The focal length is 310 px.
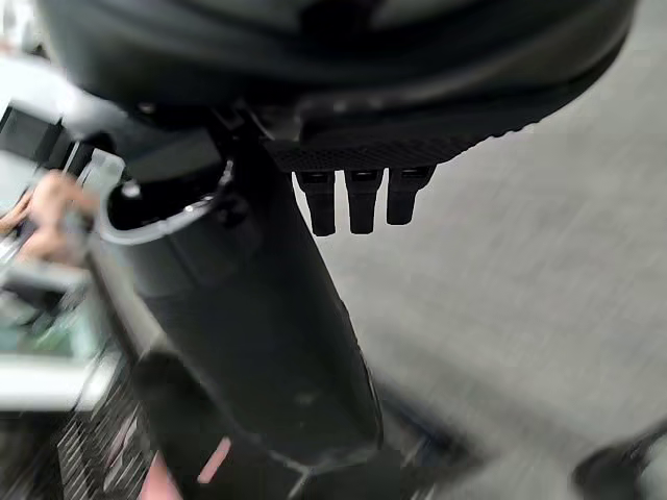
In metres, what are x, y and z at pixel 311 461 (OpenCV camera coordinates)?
(-0.009, 0.068, 0.104)

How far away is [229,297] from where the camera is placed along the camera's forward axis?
69 mm

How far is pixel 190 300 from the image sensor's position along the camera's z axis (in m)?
0.07

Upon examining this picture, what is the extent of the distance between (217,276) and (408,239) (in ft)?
2.50

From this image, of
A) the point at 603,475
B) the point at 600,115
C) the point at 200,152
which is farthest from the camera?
the point at 600,115

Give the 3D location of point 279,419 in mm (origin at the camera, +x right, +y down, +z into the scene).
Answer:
(-17, 48, 93)

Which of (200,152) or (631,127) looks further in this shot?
(631,127)

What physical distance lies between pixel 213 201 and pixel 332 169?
0.03 metres

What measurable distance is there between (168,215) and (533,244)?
677 millimetres

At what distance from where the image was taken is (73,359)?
2.088 ft

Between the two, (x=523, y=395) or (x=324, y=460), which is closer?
(x=324, y=460)

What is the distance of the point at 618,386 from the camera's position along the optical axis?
467 mm

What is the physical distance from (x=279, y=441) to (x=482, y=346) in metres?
0.60

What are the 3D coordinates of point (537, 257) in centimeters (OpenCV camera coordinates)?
(37.0, 0.7, 59.2)

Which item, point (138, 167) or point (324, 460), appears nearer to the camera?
point (138, 167)

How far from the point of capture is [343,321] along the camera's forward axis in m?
0.10

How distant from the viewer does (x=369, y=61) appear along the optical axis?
0.149ft

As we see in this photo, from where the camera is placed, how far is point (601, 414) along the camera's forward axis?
470 millimetres

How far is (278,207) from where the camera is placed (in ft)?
0.23

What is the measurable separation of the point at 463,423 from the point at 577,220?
1.398ft

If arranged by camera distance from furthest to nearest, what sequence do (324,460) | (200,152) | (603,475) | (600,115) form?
(600,115), (603,475), (324,460), (200,152)

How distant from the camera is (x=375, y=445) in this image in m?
0.11

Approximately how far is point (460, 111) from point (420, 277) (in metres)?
0.71
